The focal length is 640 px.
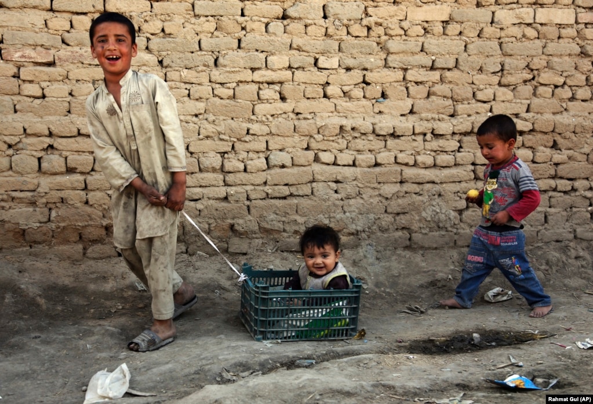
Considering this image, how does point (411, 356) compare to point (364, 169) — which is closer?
point (411, 356)

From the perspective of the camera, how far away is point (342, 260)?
5113mm

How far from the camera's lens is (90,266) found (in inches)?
188

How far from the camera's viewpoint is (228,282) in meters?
4.85

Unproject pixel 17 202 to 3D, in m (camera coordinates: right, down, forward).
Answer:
(-2.00, 0.01, 4.62)

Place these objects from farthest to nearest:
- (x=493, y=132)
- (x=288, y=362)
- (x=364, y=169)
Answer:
(x=364, y=169)
(x=493, y=132)
(x=288, y=362)

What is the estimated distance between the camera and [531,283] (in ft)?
14.5

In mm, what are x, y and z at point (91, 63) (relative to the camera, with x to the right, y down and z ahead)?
(-1456, -985, 4574)

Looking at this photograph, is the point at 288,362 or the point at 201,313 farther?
the point at 201,313

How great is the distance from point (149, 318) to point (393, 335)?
1624mm

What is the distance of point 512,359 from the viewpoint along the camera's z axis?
359cm

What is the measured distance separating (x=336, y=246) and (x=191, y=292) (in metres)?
1.04

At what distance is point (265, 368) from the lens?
3492 mm

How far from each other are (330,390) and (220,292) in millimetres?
1848

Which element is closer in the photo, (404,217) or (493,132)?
(493,132)

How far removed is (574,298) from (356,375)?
7.97 ft

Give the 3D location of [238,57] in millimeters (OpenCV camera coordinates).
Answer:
(-428, -1068, 4762)

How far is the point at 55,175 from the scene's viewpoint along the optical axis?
15.3ft

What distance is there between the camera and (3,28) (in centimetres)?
442

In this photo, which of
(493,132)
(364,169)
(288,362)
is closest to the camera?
(288,362)

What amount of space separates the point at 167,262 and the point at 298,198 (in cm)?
151

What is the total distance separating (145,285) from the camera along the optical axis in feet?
15.1

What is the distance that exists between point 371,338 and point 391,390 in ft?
2.87
